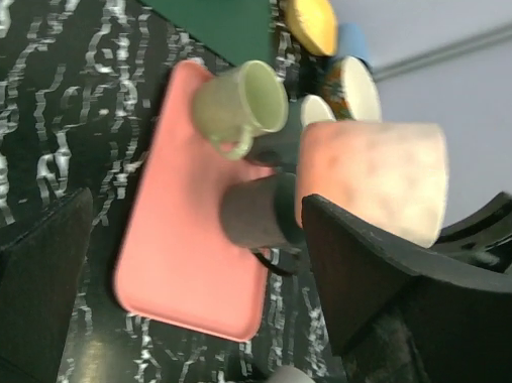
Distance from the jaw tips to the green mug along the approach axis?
24.5 cm

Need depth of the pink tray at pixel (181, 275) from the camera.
43.2 cm

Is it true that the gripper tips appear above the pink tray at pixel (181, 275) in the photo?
Yes

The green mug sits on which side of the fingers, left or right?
Right

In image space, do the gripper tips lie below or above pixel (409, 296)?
Above

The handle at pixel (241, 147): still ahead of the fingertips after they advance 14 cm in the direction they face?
Yes

